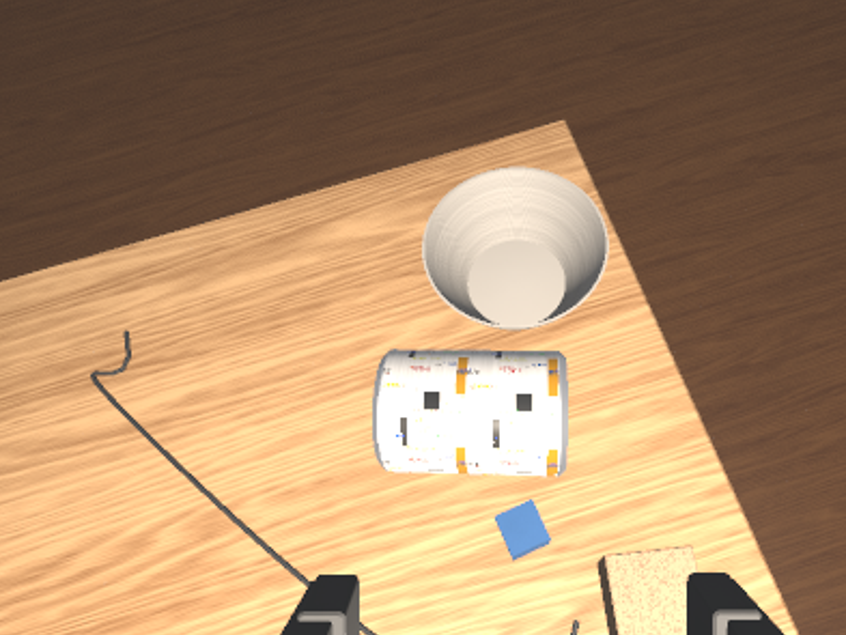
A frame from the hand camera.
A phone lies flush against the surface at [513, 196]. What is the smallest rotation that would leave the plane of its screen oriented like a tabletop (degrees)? About 67 deg.
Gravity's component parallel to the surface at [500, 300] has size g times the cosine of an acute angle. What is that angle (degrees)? About 90 deg.
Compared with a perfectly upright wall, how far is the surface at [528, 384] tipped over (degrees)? About 81 deg.
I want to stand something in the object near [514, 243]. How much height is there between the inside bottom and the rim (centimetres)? About 5.5 cm.
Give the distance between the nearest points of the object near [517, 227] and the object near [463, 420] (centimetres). About 1.3 cm.
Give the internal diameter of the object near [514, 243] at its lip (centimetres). About 11.6 cm.
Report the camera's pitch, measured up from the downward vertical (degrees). About 26 deg.
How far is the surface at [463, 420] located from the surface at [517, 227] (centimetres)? About 17.2 cm.
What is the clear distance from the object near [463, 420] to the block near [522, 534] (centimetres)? About 1.3 cm.
